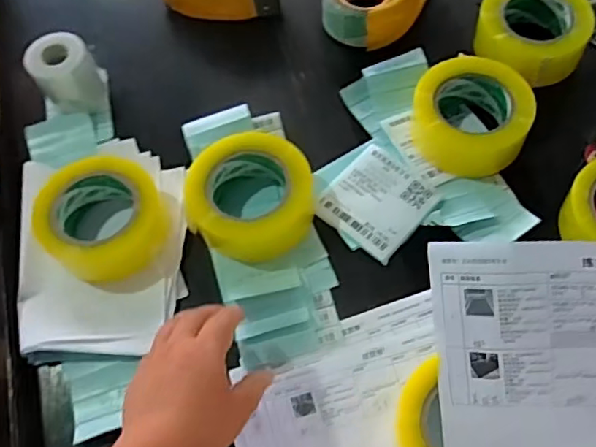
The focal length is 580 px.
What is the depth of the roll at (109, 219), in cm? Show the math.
Endpoints: (30, 219), (171, 219)
True span ≈ 14.6 cm
Span in pixels = 171 - 30 = 141 px
Depth = focal length × true span / span in pixels = 580 × 14.6 / 141 = 60.1 cm
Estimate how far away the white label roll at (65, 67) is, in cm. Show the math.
Endpoints: (41, 36), (93, 113)
True span ≈ 11.0 cm
Span in pixels = √((93 - 41)² + (113 - 36)²) = 93 px
Depth = focal length × true span / span in pixels = 580 × 11.0 / 93 = 68.6 cm
